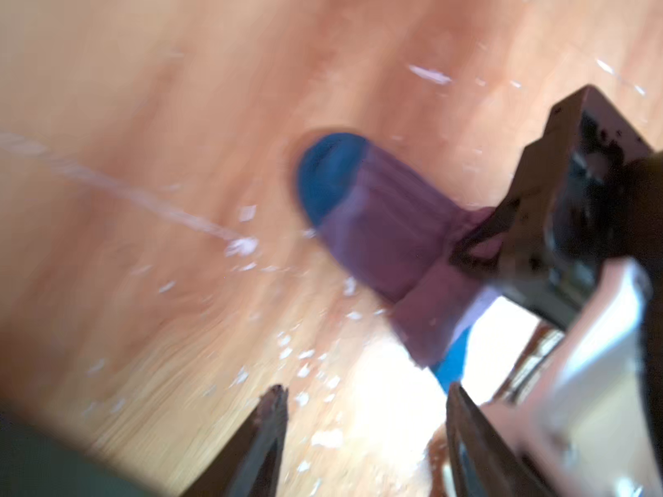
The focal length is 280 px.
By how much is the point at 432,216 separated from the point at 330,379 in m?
0.13

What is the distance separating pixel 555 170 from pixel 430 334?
10.5cm

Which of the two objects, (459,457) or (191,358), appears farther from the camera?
(191,358)

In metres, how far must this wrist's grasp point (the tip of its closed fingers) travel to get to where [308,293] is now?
0.11

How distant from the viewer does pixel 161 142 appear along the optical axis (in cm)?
20.0

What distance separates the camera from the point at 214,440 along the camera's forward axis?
20.5cm

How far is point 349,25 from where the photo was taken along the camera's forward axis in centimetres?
19.4

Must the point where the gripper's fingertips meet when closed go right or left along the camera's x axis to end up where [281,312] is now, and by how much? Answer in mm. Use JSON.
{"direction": "left", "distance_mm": 43}

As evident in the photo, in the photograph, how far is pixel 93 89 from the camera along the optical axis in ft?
0.66

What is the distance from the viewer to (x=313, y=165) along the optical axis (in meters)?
0.20

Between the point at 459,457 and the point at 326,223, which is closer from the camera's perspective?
the point at 459,457

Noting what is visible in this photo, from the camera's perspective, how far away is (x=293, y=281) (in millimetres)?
200

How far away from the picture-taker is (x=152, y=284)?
0.20 meters

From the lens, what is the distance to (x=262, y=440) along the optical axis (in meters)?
0.08

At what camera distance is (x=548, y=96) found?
190 millimetres

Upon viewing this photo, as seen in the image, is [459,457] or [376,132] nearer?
[459,457]

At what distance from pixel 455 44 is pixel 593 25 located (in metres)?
0.11

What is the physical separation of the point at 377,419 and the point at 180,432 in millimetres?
134

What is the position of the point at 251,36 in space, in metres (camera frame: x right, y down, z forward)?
(-0.054, -0.138, 0.196)

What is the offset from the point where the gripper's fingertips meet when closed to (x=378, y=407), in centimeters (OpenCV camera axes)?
(2.5, 5.9, 10.6)

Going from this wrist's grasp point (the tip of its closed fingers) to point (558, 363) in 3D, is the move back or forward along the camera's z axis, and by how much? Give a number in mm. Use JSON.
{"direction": "back", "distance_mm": 18}

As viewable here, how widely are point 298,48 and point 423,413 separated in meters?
0.26

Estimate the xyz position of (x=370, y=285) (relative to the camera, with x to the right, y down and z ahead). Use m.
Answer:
(0.029, 0.024, 0.198)

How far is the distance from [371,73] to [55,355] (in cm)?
27.6

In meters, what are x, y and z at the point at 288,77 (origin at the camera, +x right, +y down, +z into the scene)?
(-0.029, -0.112, 0.196)
